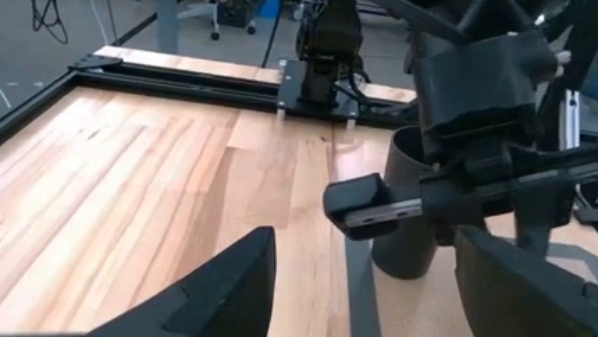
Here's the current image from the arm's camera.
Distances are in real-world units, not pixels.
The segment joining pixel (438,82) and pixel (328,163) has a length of 38 cm.
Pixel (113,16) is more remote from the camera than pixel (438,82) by 320 cm.
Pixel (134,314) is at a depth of 7 cm.
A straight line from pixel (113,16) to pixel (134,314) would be 379 cm long.
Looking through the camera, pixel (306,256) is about 44 cm away.
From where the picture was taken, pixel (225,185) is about 52 cm away.
